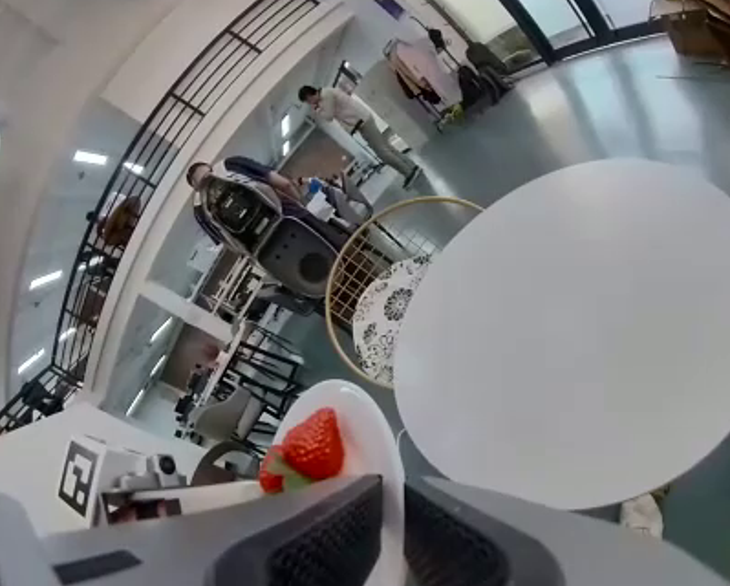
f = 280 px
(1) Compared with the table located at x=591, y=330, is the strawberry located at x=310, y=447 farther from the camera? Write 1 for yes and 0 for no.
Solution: 0
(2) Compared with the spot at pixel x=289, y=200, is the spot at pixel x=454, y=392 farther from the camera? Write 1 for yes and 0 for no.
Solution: 0
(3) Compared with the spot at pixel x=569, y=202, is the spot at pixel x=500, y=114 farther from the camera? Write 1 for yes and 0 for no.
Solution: 1
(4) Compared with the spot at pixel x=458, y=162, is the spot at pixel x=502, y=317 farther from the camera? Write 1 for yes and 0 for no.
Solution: 0
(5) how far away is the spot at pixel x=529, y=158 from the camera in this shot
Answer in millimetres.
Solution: Roughly 1912 millimeters
